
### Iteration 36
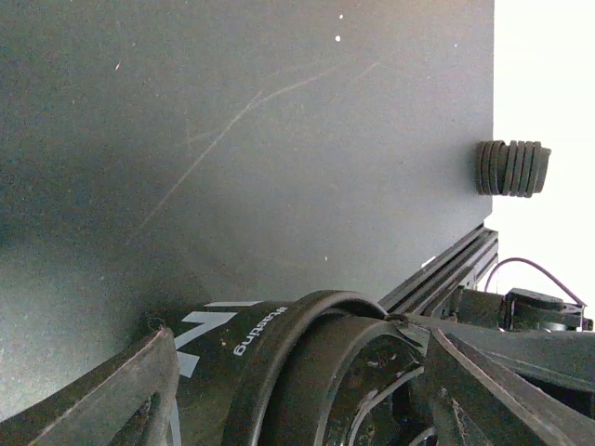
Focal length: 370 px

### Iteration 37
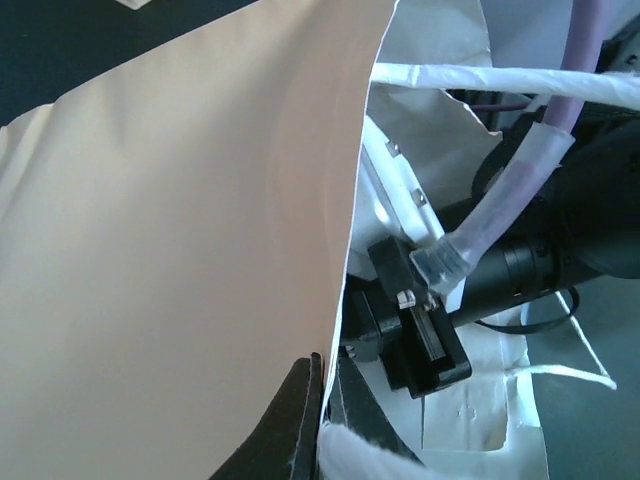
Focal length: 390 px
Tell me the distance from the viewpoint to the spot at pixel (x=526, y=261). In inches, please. 6.5 inches
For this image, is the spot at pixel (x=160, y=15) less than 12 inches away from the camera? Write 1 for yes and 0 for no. 0
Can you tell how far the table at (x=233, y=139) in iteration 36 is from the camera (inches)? 7.9 inches
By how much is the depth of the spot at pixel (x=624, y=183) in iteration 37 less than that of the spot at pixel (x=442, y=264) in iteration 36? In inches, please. 14.4 inches
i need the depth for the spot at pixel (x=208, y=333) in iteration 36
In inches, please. 5.4 inches
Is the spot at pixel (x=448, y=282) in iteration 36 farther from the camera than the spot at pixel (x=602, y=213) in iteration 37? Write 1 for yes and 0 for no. 1
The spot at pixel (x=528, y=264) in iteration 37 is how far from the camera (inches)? 6.5 inches
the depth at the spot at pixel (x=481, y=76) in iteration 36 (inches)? 22.5 inches
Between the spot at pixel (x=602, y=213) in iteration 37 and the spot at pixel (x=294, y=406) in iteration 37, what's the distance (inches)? 5.0 inches
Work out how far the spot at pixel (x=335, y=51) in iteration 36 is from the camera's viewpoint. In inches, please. 10.5 inches
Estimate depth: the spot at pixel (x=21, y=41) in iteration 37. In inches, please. 16.6 inches
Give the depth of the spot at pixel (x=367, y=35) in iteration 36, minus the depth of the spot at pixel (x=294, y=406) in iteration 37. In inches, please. 9.2 inches
